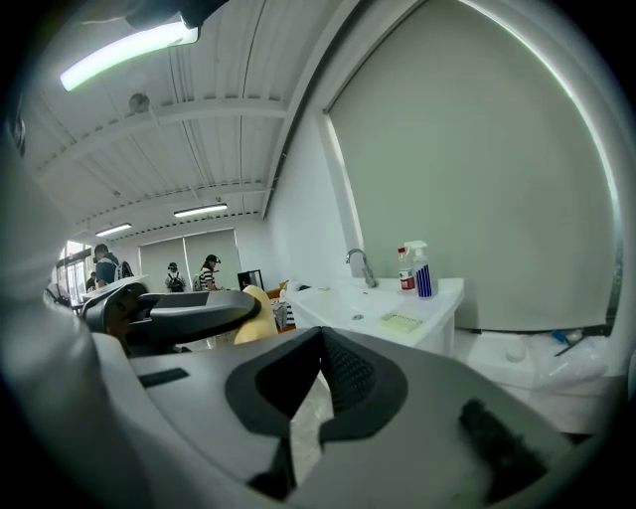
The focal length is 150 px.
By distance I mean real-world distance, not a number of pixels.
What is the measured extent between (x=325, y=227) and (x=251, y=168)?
86.84 inches

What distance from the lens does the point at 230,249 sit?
4118 millimetres

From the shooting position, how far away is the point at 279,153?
2.050 meters

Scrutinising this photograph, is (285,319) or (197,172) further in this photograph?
(197,172)

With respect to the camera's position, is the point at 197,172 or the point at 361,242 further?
the point at 197,172

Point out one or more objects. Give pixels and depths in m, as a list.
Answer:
- dish (400, 322): 0.419 m

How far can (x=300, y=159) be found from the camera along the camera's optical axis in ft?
5.503

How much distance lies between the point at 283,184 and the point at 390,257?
218.5 cm

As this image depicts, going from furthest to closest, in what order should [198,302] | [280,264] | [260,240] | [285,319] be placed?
[260,240] → [280,264] → [285,319] → [198,302]

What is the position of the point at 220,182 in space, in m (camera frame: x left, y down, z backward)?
(2.052, -1.418, -2.580)

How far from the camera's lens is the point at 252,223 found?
14.460 ft

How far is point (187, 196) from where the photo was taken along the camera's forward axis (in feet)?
7.786

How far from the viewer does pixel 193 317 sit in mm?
77

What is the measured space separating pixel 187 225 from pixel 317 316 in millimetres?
5196

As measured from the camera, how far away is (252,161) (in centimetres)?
231.2

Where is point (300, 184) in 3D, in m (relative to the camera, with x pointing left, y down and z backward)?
(0.247, -0.840, -1.773)

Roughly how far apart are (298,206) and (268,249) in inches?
112.78

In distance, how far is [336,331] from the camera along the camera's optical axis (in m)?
0.094
